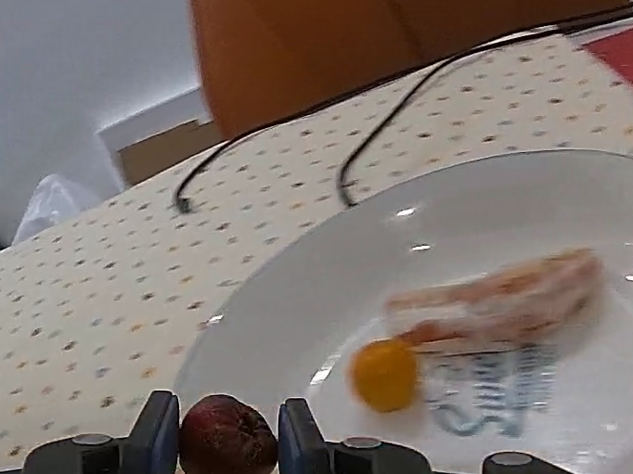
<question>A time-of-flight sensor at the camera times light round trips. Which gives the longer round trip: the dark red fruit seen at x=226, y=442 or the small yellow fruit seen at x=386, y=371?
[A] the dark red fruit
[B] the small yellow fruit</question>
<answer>[B]</answer>
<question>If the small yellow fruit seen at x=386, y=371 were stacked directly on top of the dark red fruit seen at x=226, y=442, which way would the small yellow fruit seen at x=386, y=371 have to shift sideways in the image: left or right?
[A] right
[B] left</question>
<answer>[B]</answer>
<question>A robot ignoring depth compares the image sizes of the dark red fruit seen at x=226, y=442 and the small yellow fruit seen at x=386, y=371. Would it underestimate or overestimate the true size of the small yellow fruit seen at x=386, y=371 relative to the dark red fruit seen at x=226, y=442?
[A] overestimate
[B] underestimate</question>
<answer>[B]</answer>
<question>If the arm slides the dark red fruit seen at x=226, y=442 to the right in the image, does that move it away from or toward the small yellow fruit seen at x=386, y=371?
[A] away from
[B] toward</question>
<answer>[B]</answer>
